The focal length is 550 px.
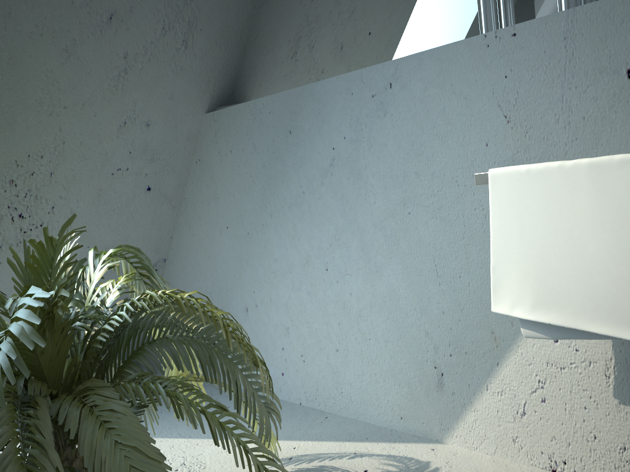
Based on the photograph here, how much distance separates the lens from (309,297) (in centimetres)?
207

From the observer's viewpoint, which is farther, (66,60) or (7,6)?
(66,60)

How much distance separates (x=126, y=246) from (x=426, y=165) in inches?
35.0

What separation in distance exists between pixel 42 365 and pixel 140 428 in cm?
30

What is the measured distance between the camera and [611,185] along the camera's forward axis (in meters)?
1.13

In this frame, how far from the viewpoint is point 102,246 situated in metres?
2.35

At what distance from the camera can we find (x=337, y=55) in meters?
1.94

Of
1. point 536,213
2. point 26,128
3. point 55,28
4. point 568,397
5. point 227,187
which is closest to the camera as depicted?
point 536,213

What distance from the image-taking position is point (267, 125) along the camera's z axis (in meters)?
2.07

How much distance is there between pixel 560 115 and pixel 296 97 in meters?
0.91

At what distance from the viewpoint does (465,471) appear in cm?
159

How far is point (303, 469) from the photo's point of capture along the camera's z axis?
1721mm

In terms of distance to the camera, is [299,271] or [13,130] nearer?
[13,130]

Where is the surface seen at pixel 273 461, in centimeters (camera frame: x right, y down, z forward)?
(-9, 49, 118)

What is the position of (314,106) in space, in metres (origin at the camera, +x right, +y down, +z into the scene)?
(0.00, -0.45, 1.90)

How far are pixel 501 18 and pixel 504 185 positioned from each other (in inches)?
22.2

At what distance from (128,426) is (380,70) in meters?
1.23

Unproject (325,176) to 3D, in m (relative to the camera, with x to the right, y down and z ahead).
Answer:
(0.04, -0.21, 1.92)

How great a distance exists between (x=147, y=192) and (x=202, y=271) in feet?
1.45

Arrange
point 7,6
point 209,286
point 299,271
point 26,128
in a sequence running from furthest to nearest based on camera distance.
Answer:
point 209,286 > point 299,271 > point 26,128 > point 7,6

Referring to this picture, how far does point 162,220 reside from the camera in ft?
8.24

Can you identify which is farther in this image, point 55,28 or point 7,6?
point 55,28

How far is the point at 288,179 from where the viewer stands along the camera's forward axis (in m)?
2.04
